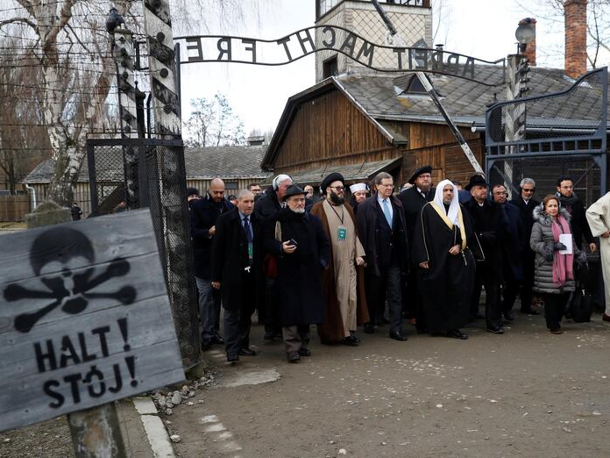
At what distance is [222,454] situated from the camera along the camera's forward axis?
4.32 meters

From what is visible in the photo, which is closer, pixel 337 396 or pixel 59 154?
pixel 337 396

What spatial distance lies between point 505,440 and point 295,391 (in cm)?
201

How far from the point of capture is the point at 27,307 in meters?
2.31

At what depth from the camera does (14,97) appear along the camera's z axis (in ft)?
23.8

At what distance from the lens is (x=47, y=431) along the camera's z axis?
4817 millimetres

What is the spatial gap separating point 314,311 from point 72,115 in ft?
25.0

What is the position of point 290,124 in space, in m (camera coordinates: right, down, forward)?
(-0.56, -4.03, 23.63)

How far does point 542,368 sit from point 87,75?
833 cm

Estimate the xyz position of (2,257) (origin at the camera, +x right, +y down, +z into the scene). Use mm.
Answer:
(-1136, 107, 2310)

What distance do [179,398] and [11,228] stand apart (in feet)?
10.4

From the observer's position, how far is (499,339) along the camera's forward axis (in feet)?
24.8

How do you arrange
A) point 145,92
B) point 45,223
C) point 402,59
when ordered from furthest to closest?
point 402,59
point 145,92
point 45,223

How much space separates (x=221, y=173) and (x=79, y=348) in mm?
39254

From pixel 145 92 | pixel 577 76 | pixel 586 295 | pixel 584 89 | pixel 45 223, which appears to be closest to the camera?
pixel 45 223

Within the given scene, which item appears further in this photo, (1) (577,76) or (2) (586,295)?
(1) (577,76)

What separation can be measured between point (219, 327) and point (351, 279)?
199cm

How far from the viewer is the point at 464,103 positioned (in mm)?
16263

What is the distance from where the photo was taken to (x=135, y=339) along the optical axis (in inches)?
95.5

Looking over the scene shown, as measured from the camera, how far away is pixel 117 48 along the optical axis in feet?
27.5

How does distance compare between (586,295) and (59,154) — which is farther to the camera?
(59,154)

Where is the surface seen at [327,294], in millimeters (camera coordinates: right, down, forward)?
(270, 789, 7417)

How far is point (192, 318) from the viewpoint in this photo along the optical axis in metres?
6.08
